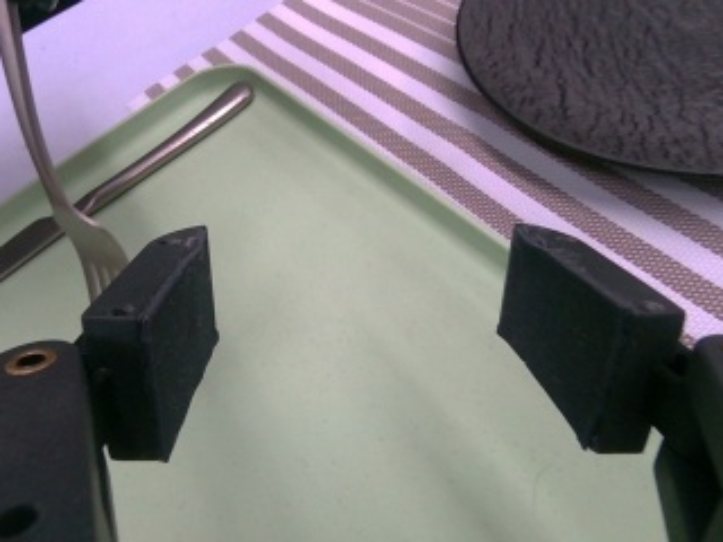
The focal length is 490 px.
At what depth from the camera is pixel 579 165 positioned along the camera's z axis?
0.720 ft

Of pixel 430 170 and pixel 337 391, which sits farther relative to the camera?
pixel 430 170

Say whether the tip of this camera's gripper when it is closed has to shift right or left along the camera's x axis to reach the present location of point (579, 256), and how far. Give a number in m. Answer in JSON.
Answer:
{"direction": "right", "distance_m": 0.039}

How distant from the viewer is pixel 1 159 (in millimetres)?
295

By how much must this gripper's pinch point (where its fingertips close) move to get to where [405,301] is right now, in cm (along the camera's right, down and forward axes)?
(1.7, 0.5, 8.1)

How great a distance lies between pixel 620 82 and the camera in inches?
9.01

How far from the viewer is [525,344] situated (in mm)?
103

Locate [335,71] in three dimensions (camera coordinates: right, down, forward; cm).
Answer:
(-1.6, -11.6, 28.5)

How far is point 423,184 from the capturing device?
21.0cm

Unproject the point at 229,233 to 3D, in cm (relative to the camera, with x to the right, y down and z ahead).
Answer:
(-6.3, -1.8, 22.8)

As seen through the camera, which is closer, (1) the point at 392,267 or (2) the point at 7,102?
(1) the point at 392,267

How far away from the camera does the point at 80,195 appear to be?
0.258 metres

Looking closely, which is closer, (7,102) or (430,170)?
(430,170)

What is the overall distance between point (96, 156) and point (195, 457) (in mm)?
184

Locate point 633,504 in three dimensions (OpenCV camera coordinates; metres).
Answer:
(0.078, 0.067, 0.147)

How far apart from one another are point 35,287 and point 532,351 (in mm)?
234

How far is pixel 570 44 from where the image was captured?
0.247 meters

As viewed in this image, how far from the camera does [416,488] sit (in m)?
0.158

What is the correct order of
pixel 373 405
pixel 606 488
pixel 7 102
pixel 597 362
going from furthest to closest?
pixel 7 102
pixel 373 405
pixel 606 488
pixel 597 362

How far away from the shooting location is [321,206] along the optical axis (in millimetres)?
227

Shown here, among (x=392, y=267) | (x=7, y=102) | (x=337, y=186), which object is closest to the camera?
(x=392, y=267)

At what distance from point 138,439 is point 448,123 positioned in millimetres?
213

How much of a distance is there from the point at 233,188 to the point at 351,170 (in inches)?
2.37

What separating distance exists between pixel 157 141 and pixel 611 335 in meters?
0.263

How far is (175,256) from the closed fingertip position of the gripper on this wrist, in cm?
4.3

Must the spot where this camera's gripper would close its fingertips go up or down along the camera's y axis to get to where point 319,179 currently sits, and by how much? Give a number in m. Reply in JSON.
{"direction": "up", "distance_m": 0.050}

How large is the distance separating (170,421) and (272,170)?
0.184 m
